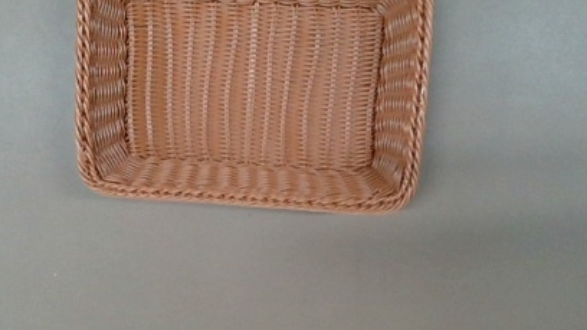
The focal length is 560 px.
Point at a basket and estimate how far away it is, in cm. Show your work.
Pixel: (249, 77)
Edge pixels: (76, 68), (426, 89)
Span in pixels = √((426 − 76)² + (89 − 68)²) = 351 px
Real span ≈ 34.4 cm
Depth = focal length × real span / span in pixels = 560 × 34.4 / 351 = 54.9 cm
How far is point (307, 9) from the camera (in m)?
0.589
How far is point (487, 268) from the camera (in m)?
0.627
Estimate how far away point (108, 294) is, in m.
0.647
